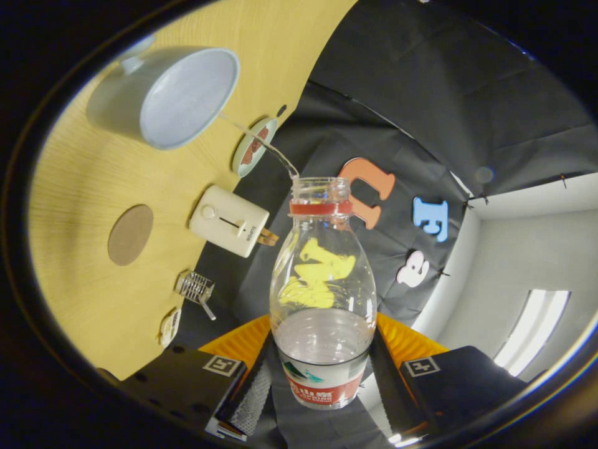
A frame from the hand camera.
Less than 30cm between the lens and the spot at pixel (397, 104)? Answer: no
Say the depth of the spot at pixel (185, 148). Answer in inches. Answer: 10in from the camera.
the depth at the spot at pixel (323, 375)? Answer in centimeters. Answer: 8cm from the camera.
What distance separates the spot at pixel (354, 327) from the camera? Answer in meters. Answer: I'd estimate 0.09m.
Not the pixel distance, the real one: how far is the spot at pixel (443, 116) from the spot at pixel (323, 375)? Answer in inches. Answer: The distance is about 48in.
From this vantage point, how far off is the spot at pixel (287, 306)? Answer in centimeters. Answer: Roughly 9cm from the viewpoint.
